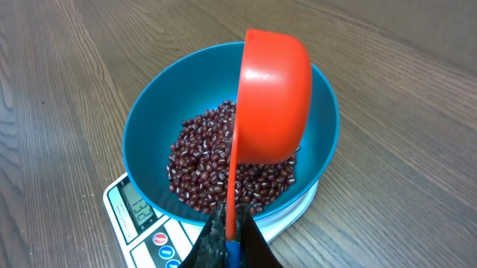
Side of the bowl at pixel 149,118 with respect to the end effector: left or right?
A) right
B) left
B
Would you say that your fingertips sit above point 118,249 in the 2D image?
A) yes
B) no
A
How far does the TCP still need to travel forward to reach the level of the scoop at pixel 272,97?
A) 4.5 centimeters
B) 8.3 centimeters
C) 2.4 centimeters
C
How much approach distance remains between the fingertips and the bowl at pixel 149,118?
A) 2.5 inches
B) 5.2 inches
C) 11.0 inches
B
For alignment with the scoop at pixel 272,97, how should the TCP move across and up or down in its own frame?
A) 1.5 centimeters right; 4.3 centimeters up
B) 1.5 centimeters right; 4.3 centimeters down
A
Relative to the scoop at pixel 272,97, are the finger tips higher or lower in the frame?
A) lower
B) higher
A
